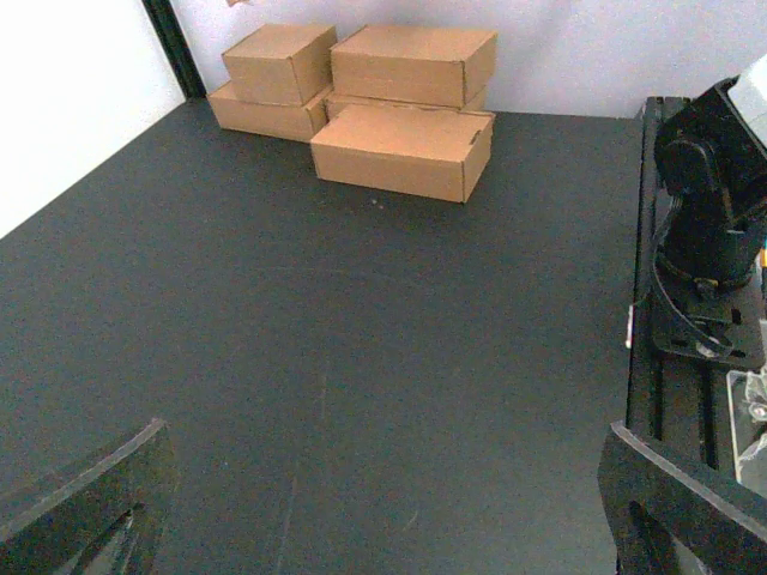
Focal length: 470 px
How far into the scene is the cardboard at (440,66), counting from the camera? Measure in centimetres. Depth: 51.4 cm.
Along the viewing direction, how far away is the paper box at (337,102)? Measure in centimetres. The camera is 59.3 cm from the paper box at (337,102).
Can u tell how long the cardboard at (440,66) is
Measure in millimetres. I'd put the cardboard at (440,66) at 201 mm.
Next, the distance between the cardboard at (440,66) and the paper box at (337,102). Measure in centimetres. It's about 14.5 cm.
